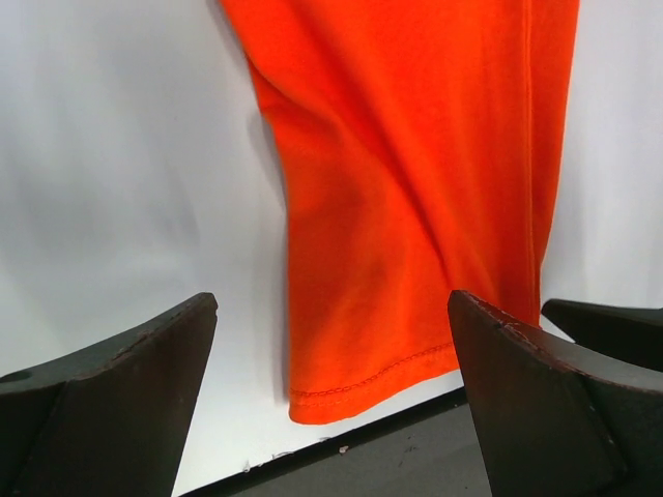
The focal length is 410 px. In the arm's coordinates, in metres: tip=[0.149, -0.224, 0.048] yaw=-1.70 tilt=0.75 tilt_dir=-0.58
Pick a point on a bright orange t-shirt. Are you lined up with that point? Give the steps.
Bright orange t-shirt: pixel (414, 207)
Spot straight below the gripper: (302, 277)
Error right in the image ≈ 0.054 m
Error up in the image ≈ 0.029 m
Image right, in the arm's axes = (cos(yaw), sin(yaw)) = (cos(-1.70), sin(-1.70)) = (-0.129, -0.992)
Image up, in the arm's axes = (-sin(yaw), cos(yaw)) = (0.992, -0.129)
Move = error right × image right + error up × image up = 0.054 × (-0.129, -0.992) + 0.029 × (0.992, -0.129) = (0.022, -0.057) m
New position = tip + move = (0.149, -0.224) + (0.022, -0.057) = (0.171, -0.281) m
Distance to move = √(0.022² + (-0.057)²) = 0.061 m
Lined up (within 0.02 m)? 0.061 ≥ 0.02, so no
